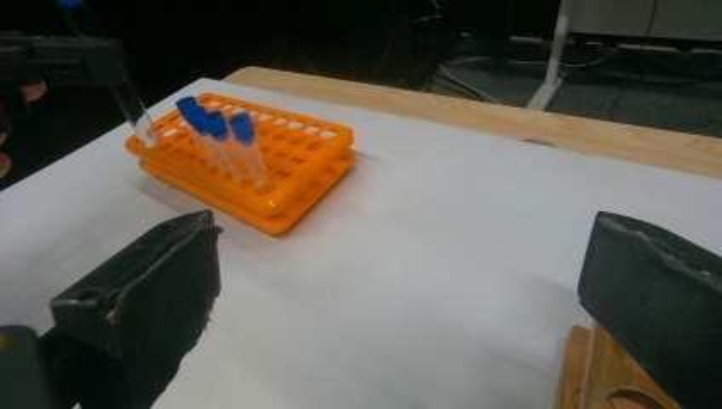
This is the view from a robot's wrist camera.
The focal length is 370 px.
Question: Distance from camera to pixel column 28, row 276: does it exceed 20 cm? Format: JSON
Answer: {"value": true}

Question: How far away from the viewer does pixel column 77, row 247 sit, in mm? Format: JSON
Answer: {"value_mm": 366}

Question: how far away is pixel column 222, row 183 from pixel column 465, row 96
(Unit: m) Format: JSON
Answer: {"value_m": 1.566}

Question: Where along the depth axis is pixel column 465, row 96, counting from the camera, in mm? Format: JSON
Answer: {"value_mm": 1692}

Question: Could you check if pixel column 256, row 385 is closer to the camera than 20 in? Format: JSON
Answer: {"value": true}

